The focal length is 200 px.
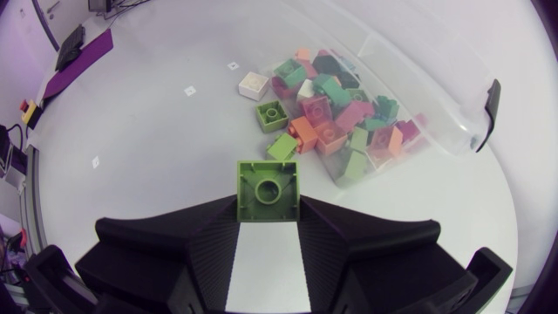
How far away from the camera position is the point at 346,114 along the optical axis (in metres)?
0.174

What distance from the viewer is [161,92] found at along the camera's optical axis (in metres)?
0.286

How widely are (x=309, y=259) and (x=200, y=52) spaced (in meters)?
0.377

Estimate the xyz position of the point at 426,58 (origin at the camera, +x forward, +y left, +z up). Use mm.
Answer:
(337, -380, 215)

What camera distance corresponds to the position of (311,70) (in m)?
0.194

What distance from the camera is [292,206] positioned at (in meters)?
0.098

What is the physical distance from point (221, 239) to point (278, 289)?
153mm

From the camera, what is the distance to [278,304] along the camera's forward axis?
0.159m

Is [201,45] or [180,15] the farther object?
[180,15]

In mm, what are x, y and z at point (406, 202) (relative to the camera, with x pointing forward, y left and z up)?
(212, -180, -74)

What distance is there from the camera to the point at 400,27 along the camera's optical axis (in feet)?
1.131

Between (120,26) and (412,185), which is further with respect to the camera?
(120,26)

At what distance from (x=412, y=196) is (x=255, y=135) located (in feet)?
0.759

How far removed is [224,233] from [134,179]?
0.218 meters

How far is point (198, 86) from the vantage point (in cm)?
29.0

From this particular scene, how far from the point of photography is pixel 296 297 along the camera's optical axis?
163 millimetres

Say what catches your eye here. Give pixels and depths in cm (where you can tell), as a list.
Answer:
- clear container (453,96)
- lime duplo brick (268,188): 10.3 cm
